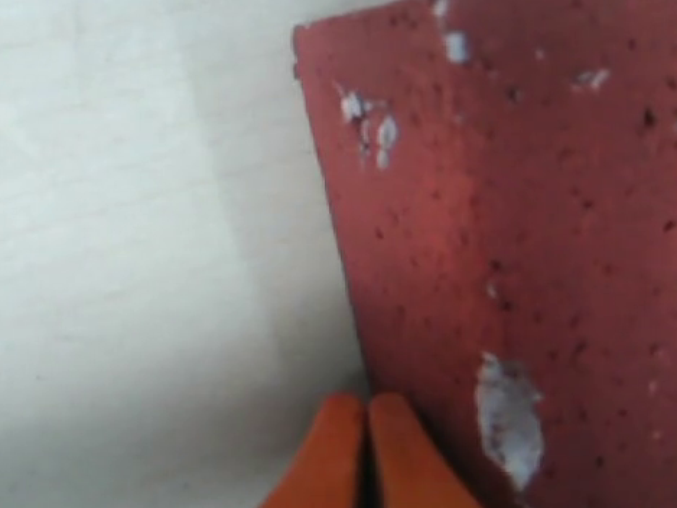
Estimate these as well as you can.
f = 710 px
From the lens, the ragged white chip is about 90mm away.
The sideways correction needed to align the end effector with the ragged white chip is 18mm right.
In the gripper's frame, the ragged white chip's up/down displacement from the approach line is 22mm up.
